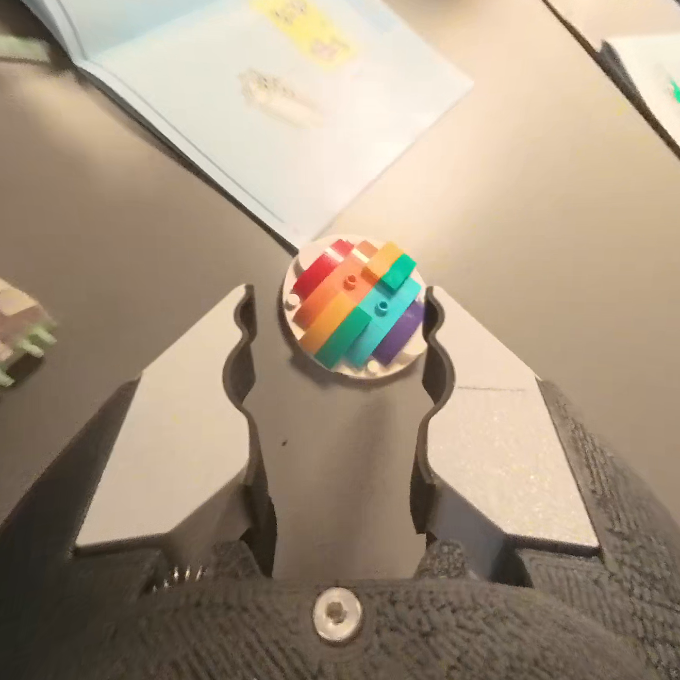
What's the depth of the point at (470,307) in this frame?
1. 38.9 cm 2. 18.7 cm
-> 2
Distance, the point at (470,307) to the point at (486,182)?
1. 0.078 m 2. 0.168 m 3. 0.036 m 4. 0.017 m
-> 1
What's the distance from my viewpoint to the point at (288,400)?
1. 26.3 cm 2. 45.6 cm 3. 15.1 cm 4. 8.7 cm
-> 3
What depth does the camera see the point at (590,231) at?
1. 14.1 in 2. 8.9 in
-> 2
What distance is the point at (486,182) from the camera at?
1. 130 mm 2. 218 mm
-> 2
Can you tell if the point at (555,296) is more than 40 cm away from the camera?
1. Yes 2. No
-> 2
